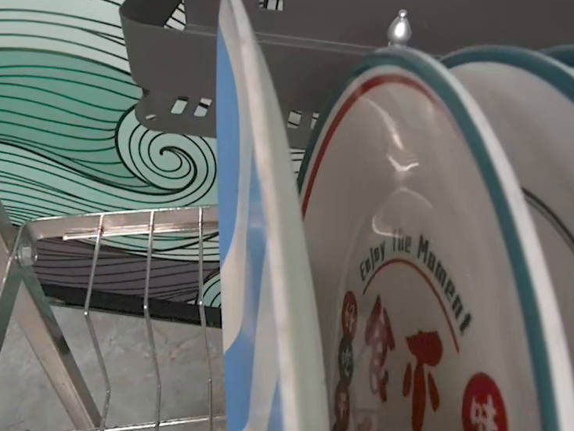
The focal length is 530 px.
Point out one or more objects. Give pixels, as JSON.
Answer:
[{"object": "upright blue-and-white striped plate", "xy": [264, 293]}]

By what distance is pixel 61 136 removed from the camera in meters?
0.534

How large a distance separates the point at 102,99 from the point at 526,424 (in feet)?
1.589

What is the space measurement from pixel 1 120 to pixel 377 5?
0.381 metres

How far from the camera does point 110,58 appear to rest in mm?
470

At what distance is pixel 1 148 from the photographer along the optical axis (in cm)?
55.6

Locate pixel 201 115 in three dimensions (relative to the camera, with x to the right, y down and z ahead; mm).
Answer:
(-47, -54, 310)

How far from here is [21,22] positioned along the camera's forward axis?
0.461 meters

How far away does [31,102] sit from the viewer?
51.4 cm

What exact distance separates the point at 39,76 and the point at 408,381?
46.9 centimetres

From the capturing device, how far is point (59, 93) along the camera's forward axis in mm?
501

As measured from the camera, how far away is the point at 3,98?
1.689 feet

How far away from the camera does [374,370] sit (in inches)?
5.93

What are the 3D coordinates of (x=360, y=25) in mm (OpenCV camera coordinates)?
(54, -125, 374)
